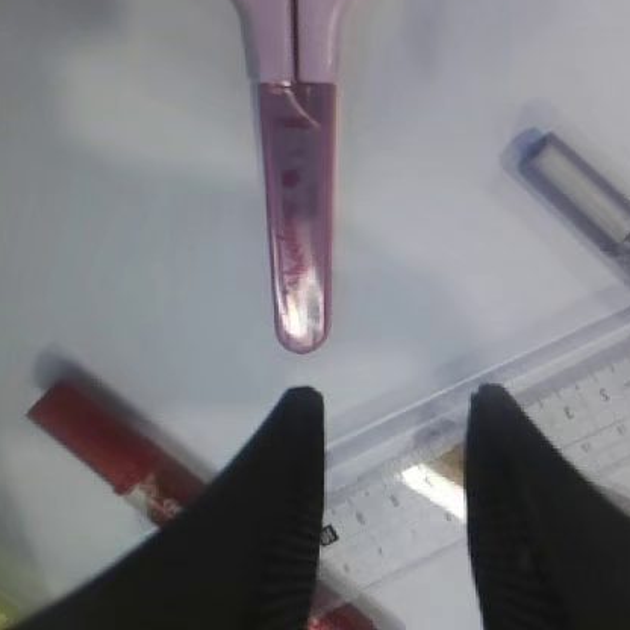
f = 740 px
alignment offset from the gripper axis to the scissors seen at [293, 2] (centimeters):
2 left, then 6 up
